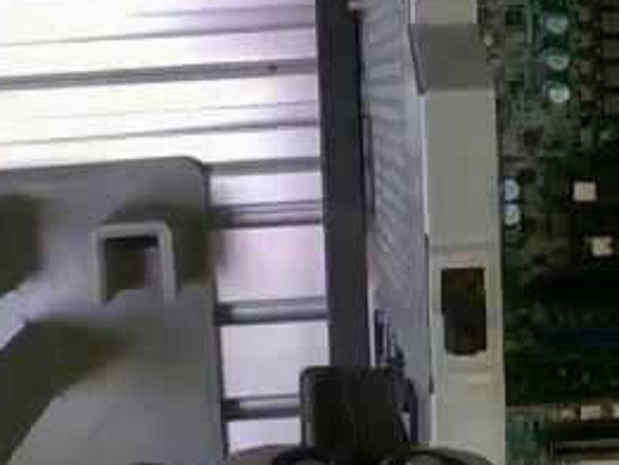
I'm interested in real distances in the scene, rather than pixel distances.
The distance separating the spot at pixel (252, 442) and the spot at pixel (198, 5) is roughly 7.0 inches.
The direct distance between the spot at pixel (556, 105) and the spot at pixel (266, 266) works out to 5.1 inches.
The spot at pixel (198, 5) sits 14.4 inches from the camera.
The spot at pixel (556, 105) is at a depth of 14.1 inches.
The direct distance between the spot at pixel (444, 399) and the spot at pixel (300, 67) works out to 7.5 inches.
The spot at pixel (266, 266) is at a depth of 15.1 inches.
The camera is separated from the spot at pixel (444, 399) by 8.5 inches.
